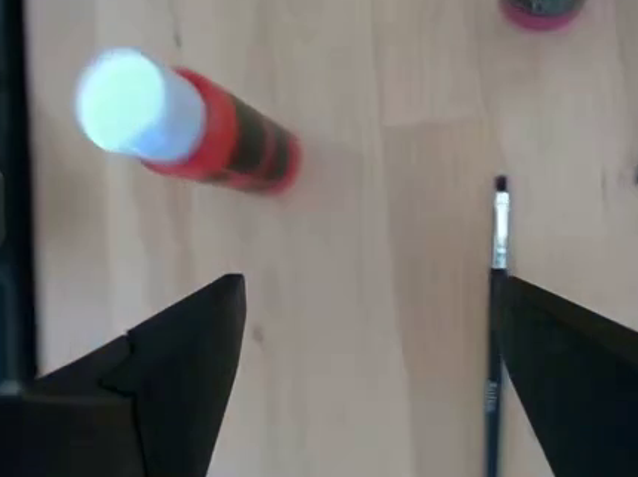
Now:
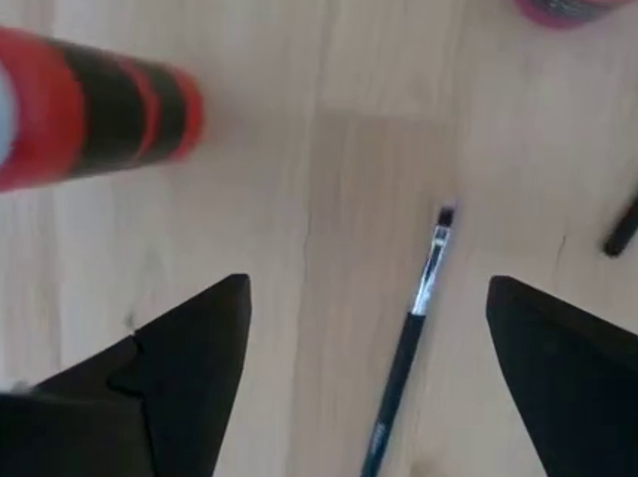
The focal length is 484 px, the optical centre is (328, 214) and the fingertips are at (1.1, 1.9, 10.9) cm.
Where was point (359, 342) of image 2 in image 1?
[454, 307]
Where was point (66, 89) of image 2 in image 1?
[230, 115]
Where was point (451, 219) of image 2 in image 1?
[506, 185]
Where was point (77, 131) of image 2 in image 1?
[232, 141]
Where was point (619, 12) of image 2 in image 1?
[588, 3]
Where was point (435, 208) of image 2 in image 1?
[491, 182]
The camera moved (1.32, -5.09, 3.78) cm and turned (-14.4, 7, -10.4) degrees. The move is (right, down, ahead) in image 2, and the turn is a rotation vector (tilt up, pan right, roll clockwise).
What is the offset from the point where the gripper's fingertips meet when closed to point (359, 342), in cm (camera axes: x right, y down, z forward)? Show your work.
Match in image 1: (454, 307)
Lens distortion: small
Corrected for the turn = (454, 307) rotated by (14.4, -7, 10.4) degrees = (383, 199)
Disparity in y = 199 − 342 = -143 px
Pixels from centre = 199 − 214 = -15 px
Depth = (focal length × move down − pixels from centre × move ahead) ÷ disparity = (484 × (-5.09) − (-15) × 3.78) ÷ (-143) = (-2463.56 − (-56.7)) ÷ (-143) = -2406.86 ÷ (-143) = 16.8 cm
Right of the camera = (x − centre x) × depth ÷ focal length = (359 − 328) × 16.8 ÷ 484 = 1.1 cm
Down from the camera = (y − centre y) × depth ÷ focal length = (342 − 214) × 16.8 ÷ 484 = 4.4 cm
Offset = (right, down, depth) − fingertips = (1.1, 4.4, 16.8) − (1.1, 1.9, 10.9) = (0.0, 2.5, 5.9) cm
Would closing now pinch that exact spot? no
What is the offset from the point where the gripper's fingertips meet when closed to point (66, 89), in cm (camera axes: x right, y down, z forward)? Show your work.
Match in image 1: (230, 115)
Lens distortion: small
Corrected for the turn = (230, 115) rotated by (14.4, -7, 10.4) degrees = (188, -52)
Disparity in y = -52 − 89 = -141 px
Pixels from centre = -52 − 214 = -266 px
Depth = (focal length × move down − pixels from centre × move ahead) ÷ disparity = (484 × (-5.09) − (-266) × 3.78) ÷ (-141) = (-2463.56 − (-1005.48)) ÷ (-141) = -1458.08 ÷ (-141) = 10.3 cm
Right of the camera = (x − centre x) × depth ÷ focal length = (66 − 328) × 10.3 ÷ 484 = -5.6 cm
Down from the camera = (y − centre y) × depth ÷ focal length = (89 − 214) × 10.3 ÷ 484 = -2.7 cm
Offset = (right, down, depth) − fingertips = (-5.6, -2.7, 10.3) − (1.1, 1.9, 10.9) = (-6.7, -4.6, -0.6) cm
Would closing now pinch that exact spot? no
